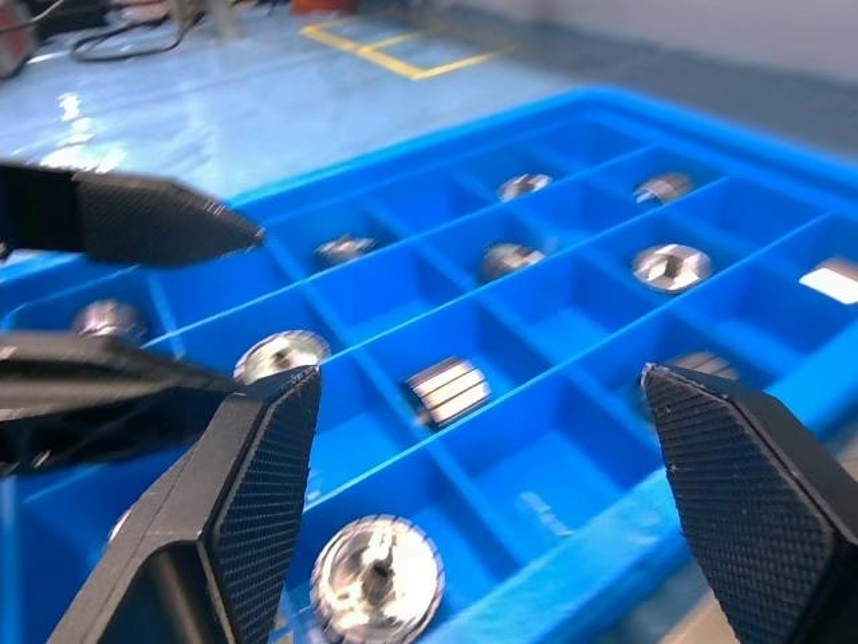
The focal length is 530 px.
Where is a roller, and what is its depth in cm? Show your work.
Position in the image: (378, 578)
Opposite edges: (311, 579), (444, 579)
Apparent size = 444 − 311 = 133 px
Physical size ≈ 3.6 cm
Distance from the camera = focal length × physical size / apparent size = 530 × 3.6 / 133 = 14.3 cm
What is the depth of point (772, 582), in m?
0.067
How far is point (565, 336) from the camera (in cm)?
23.6
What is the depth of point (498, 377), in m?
0.217
